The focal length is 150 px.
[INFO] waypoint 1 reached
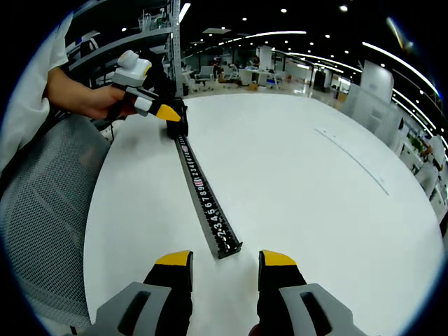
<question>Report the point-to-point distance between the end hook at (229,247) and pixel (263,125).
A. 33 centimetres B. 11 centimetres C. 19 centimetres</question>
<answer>A</answer>
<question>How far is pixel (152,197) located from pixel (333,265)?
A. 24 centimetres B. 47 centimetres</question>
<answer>A</answer>
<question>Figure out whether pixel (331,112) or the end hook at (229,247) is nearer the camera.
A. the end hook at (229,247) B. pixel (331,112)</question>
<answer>A</answer>
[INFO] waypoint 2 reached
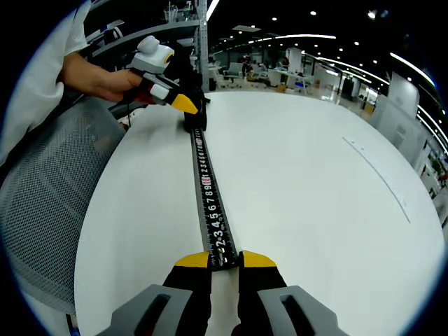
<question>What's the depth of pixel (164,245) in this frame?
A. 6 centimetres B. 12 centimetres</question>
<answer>B</answer>
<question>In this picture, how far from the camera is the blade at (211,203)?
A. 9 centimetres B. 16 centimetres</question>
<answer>B</answer>
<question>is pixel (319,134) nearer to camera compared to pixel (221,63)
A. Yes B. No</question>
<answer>A</answer>
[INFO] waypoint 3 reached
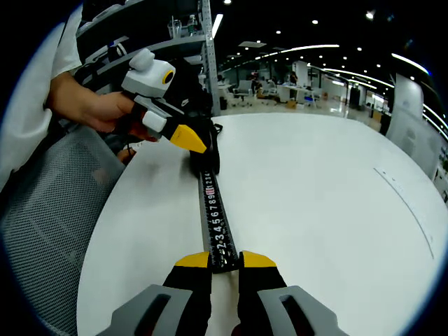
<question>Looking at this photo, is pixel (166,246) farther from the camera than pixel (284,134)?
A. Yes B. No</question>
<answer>B</answer>
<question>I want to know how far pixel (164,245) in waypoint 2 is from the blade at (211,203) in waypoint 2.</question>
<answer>7 centimetres</answer>
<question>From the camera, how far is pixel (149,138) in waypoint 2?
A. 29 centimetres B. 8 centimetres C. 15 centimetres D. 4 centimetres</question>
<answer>A</answer>
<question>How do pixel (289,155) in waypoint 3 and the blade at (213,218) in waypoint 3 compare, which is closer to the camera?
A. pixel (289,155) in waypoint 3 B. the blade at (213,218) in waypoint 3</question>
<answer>B</answer>
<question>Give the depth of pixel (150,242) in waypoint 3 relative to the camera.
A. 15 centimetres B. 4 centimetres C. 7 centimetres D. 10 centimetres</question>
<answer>A</answer>
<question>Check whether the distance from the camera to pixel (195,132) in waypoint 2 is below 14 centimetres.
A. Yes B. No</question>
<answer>B</answer>
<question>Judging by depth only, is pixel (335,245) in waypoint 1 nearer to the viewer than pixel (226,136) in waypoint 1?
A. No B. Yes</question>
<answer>B</answer>
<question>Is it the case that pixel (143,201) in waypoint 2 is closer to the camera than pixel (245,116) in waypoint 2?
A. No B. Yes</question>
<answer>B</answer>
